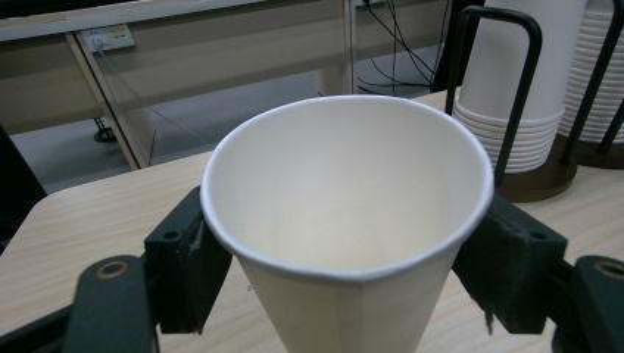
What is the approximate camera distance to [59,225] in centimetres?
27.7

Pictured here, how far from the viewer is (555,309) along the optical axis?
6.2cm

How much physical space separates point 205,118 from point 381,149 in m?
2.219

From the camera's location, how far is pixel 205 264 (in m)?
0.075

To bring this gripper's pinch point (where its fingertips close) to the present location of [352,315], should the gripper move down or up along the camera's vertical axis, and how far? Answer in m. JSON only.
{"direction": "down", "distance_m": 0.019}

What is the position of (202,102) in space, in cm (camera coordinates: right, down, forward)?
(-82.6, -56.1, 240.1)

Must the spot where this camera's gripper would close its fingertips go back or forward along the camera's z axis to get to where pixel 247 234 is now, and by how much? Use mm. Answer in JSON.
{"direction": "back", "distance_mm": 24}

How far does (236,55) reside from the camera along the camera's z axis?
4.988 ft

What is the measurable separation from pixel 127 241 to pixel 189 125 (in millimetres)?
1976

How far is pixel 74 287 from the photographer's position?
21.7cm

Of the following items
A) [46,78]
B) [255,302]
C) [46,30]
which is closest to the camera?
[255,302]

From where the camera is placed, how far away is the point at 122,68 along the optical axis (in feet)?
4.562

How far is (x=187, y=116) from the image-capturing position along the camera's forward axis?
7.221 ft

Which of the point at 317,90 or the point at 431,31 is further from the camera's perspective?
the point at 317,90

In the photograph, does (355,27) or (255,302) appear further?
(355,27)

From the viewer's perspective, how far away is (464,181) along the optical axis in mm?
77

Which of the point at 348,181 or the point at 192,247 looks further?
the point at 348,181

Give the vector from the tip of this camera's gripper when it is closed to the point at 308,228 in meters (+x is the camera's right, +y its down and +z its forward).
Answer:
(-0.011, 0.012, 0.003)

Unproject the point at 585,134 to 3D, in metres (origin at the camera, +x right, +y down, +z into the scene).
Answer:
(0.235, -0.036, 0.272)

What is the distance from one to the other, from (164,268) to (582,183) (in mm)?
306

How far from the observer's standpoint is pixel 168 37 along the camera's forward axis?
138.5 cm

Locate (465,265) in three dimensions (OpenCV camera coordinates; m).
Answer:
(0.039, 0.023, 0.081)

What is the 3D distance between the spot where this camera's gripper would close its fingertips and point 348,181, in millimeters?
7

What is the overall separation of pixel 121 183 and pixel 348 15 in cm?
152.1

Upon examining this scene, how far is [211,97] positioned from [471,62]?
245.2 centimetres

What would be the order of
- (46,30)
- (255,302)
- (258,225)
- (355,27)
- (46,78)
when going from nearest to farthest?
1. (258,225)
2. (255,302)
3. (46,30)
4. (46,78)
5. (355,27)

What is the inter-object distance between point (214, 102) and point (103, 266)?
2.479 metres
